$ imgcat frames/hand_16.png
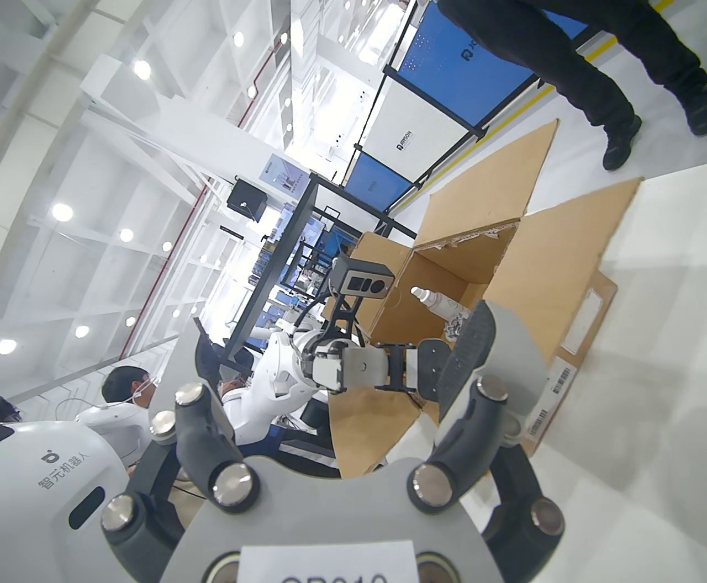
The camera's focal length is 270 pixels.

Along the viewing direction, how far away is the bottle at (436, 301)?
The camera is 485 millimeters from the bottle at (436, 301).

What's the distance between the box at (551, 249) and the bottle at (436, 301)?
Around 258 millimeters, point to point.

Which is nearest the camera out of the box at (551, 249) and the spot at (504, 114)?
The box at (551, 249) is closer to the camera.

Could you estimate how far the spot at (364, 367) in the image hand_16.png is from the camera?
Around 269 millimeters.

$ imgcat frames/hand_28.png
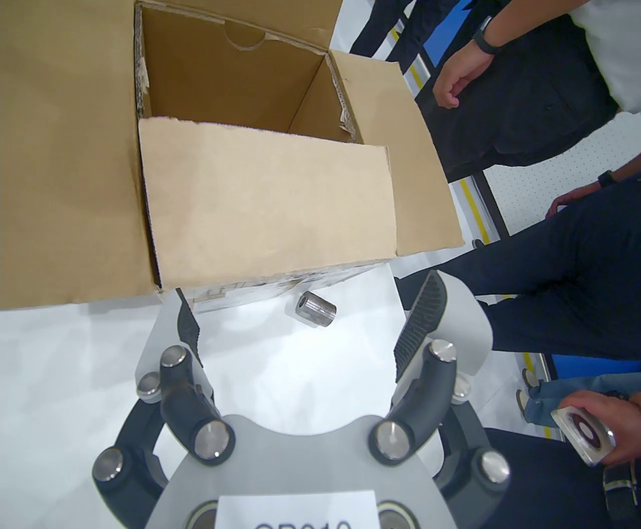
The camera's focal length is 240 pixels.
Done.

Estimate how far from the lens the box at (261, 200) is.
Approximately 189 millimeters.

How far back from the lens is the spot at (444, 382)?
It's 69 millimeters away.

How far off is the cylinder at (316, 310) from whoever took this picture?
339 millimeters.

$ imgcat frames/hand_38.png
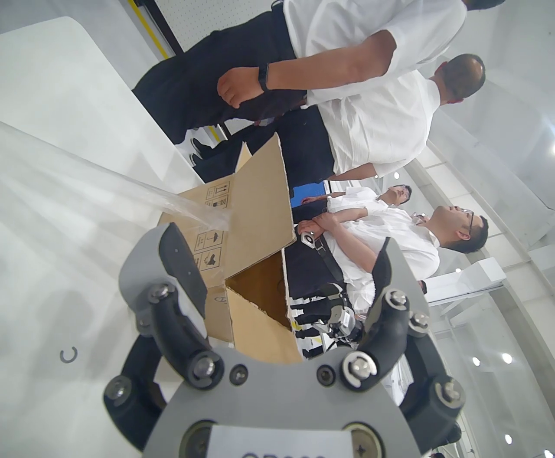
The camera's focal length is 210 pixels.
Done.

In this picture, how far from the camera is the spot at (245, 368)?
It's 60 millimeters away.

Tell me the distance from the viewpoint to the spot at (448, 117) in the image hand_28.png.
Around 678 millimeters.

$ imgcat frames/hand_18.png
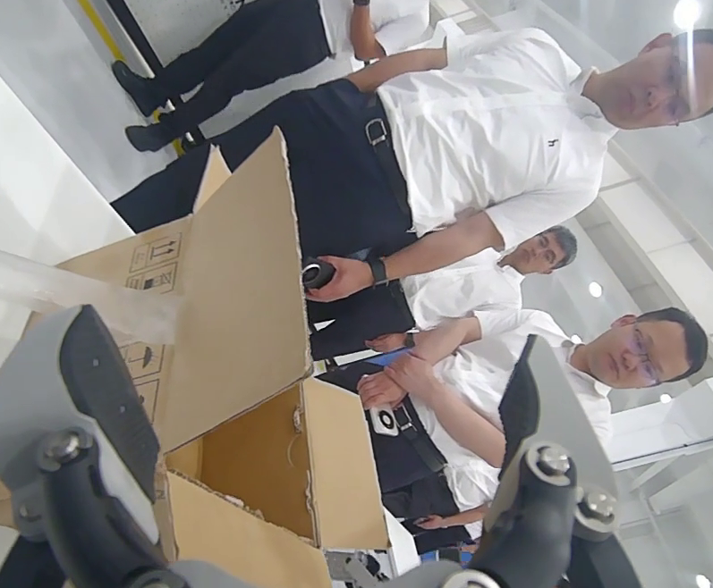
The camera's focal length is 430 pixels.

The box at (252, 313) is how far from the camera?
Around 243 millimeters.

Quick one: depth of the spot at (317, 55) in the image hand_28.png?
Maybe 325 millimeters.

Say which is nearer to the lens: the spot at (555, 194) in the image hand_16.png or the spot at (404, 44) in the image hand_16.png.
That's the spot at (555, 194) in the image hand_16.png.

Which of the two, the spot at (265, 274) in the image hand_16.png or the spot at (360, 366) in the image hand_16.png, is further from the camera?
The spot at (265, 274) in the image hand_16.png, I'd say.

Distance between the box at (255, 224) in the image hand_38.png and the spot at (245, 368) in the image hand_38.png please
Roughly 218 millimeters in a straight line.

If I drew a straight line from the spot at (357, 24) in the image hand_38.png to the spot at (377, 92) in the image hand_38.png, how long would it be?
They're about 239 millimeters apart.

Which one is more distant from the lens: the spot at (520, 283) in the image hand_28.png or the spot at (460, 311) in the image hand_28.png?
Probably the spot at (520, 283) in the image hand_28.png.

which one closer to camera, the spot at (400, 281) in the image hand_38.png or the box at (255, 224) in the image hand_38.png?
The spot at (400, 281) in the image hand_38.png is closer.

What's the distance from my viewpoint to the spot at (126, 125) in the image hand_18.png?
That's 1897 millimeters.

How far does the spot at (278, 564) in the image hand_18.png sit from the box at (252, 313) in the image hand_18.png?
Approximately 213 millimeters.

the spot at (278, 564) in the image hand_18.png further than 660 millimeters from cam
No

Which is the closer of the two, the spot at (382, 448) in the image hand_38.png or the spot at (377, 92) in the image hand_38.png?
The spot at (382, 448) in the image hand_38.png is the nearer one.

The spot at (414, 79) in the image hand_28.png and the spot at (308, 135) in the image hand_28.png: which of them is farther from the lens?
It would be the spot at (414, 79) in the image hand_28.png.

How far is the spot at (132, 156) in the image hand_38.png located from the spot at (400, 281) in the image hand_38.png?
Best guess: 470 millimeters.

